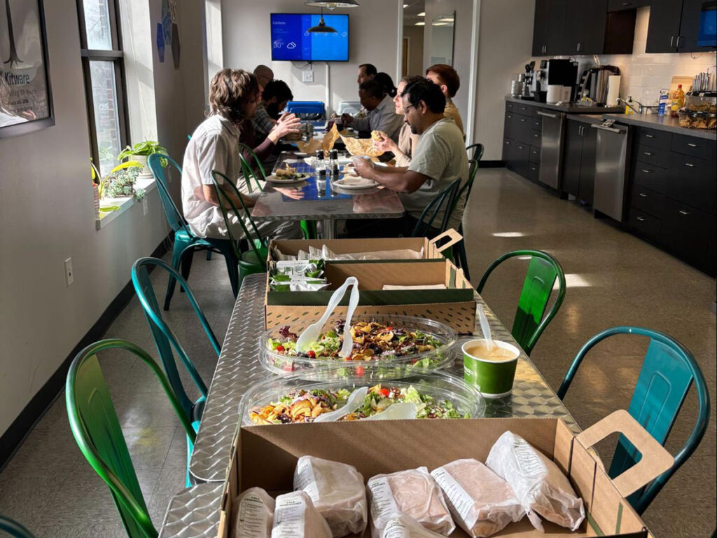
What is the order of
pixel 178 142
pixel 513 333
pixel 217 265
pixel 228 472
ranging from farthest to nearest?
pixel 178 142
pixel 217 265
pixel 513 333
pixel 228 472

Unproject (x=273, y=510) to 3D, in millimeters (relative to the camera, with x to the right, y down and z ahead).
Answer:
(-116, 329, 924)

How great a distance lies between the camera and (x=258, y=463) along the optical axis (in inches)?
42.3

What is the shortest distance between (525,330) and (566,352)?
4.64ft

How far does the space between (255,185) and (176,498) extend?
3960 mm

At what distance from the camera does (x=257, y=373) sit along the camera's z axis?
1549mm

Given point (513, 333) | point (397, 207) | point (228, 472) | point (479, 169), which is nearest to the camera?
point (228, 472)

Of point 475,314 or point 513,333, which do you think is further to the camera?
point 513,333

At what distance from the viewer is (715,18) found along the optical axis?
5.10 meters

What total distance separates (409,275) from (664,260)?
154 inches

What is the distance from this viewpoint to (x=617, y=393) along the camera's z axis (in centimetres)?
307

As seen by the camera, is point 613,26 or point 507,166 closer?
point 613,26

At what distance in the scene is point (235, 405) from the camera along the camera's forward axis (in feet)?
4.60

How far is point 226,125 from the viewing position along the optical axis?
3680 mm

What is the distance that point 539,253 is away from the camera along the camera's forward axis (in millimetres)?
2225

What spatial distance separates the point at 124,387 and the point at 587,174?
17.3 feet

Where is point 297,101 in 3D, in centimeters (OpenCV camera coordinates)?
(-86, -234, 949)

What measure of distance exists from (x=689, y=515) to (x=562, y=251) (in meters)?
3.44

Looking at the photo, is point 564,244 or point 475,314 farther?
point 564,244

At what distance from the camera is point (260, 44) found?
941 cm

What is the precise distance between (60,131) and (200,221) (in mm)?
853

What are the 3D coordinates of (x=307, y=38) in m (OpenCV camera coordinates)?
(-0.70, -3.16, 9.27)

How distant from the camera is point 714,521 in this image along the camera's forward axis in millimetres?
2184
